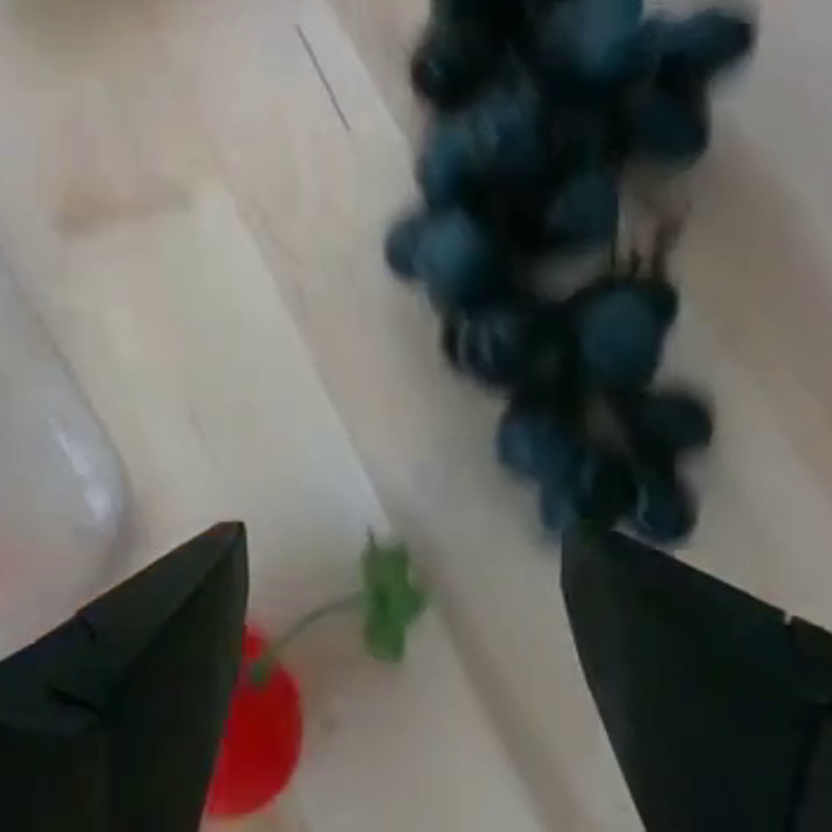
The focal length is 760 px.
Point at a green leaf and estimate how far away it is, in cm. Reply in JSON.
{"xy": [396, 598], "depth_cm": 16.9}
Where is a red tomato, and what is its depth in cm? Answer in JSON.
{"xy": [259, 736], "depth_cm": 14.5}
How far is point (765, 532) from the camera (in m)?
0.171
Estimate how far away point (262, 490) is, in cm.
17.6
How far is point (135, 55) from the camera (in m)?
0.203
